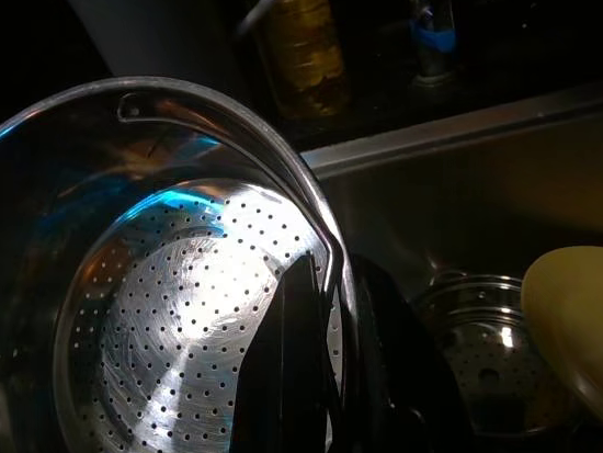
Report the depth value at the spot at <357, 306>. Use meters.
0.083 m
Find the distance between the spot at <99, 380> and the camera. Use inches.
6.4 in
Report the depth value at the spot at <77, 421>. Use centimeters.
15.9 cm
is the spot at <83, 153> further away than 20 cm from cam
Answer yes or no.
No
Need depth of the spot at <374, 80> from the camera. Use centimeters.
45.3 cm
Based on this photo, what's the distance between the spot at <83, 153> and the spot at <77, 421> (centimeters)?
9.7 cm
